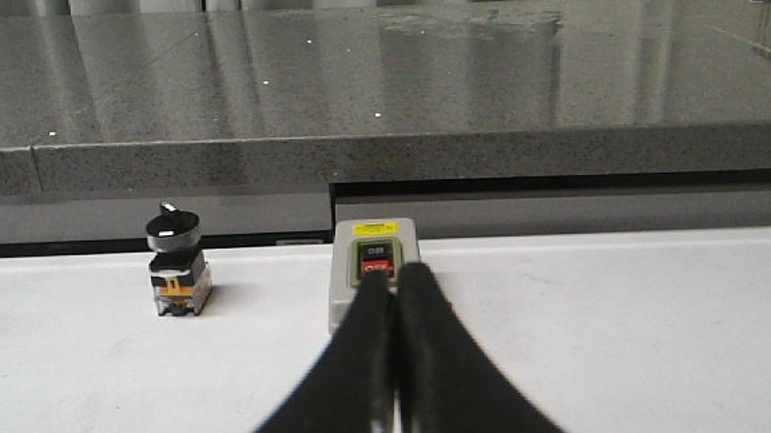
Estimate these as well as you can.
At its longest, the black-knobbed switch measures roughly 0.077 m.
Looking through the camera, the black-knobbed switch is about 0.442 m away.
